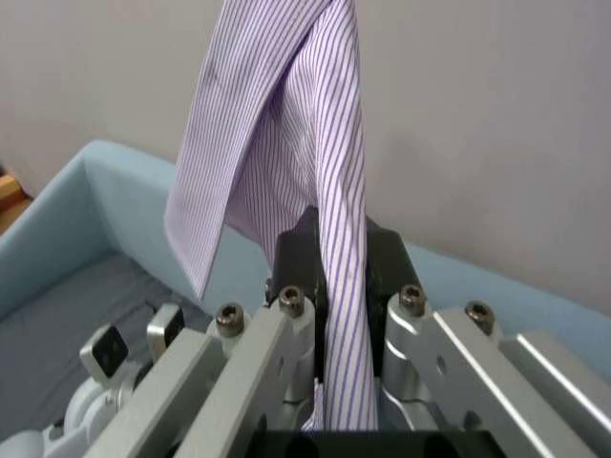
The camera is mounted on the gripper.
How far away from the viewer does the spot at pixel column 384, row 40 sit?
Close to 54.8 centimeters.
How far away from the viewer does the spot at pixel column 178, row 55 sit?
Close to 83.4 centimeters.
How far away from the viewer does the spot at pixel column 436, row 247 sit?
Close to 66.4 centimeters.
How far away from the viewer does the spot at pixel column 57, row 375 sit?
Close to 95.7 centimeters.
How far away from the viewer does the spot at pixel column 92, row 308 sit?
Close to 116.6 centimeters.
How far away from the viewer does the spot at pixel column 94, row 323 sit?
Close to 110.0 centimeters.
